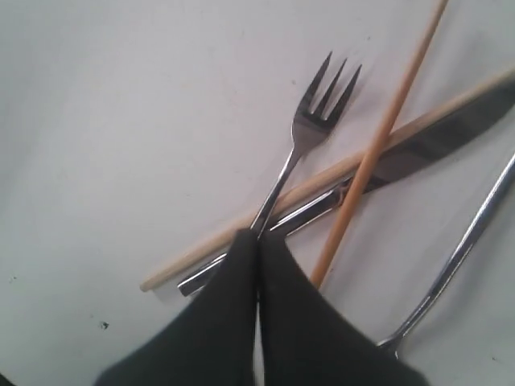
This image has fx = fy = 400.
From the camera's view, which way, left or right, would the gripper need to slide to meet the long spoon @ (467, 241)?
right
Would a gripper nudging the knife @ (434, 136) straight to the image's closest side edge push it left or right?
right
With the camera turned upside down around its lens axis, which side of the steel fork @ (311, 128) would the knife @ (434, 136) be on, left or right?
left
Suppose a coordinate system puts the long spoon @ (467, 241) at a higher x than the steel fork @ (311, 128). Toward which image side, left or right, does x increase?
right
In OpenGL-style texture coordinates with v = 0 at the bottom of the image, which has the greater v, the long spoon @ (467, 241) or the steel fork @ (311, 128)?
the steel fork
